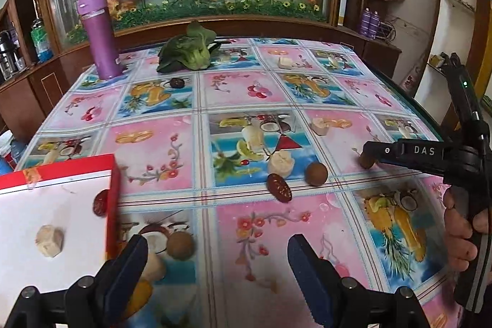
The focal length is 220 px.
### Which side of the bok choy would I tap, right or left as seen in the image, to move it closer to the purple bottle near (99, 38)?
Right.

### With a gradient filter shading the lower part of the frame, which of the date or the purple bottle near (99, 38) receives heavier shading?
The date.

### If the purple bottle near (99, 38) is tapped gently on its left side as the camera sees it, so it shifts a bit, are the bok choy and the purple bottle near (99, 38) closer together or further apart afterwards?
Closer together.

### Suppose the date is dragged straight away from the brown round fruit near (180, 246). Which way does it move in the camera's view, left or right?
Right.

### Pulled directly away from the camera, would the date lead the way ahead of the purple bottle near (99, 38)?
No.

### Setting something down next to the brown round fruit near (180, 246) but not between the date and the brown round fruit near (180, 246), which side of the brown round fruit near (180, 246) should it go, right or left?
Left.

